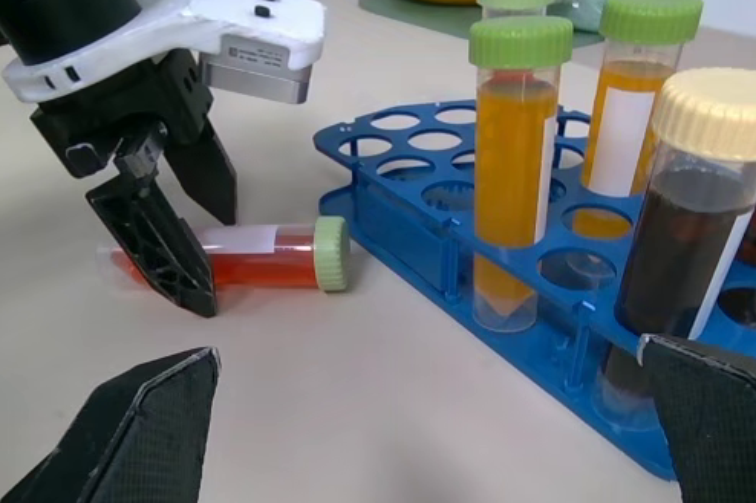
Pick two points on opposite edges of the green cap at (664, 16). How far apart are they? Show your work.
Real size ≈ 3.7 cm
Endpoints: (602, 16), (700, 16)
Size in pixels = 700 - 602 = 98 px
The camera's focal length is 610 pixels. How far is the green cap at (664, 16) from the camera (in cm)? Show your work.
Depth = focal length · real size / size in pixels = 610 · 3.7 / 98 = 23.0 cm
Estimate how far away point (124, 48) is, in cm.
21.0
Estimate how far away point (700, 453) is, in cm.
8.3
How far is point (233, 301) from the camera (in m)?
0.289
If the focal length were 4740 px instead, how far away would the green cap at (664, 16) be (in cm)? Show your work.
Depth = focal length · real size / size in pixels = 4740 · 3.7 / 98 = 179.0 cm
